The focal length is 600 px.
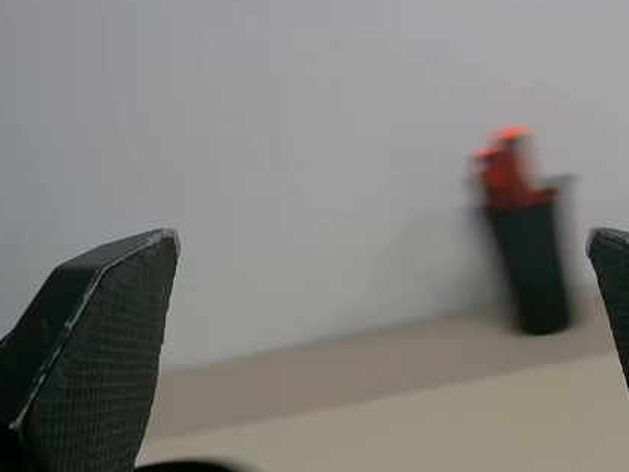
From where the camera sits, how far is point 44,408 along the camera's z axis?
61 millimetres

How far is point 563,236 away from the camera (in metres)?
0.519

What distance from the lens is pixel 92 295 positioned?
0.232 feet

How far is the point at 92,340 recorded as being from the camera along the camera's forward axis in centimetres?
7.0

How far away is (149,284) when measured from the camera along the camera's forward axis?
0.090 meters

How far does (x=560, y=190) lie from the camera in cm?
51.2

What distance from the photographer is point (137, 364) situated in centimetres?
8.4

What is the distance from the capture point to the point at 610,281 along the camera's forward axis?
0.096m
